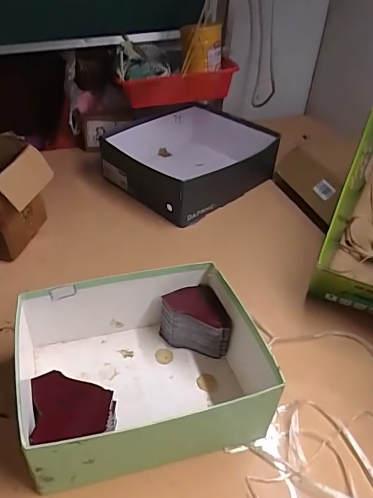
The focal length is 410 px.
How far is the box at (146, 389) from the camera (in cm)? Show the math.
Edges: (17, 427), (277, 362)
Physical size ≈ 36.4 cm
Size in pixels = √((277 − 17)² + (427 − 362)²) = 268 px
Distance = focal length × physical size ÷ size in pixels = 410 × 36.4 ÷ 268 = 55.7 cm
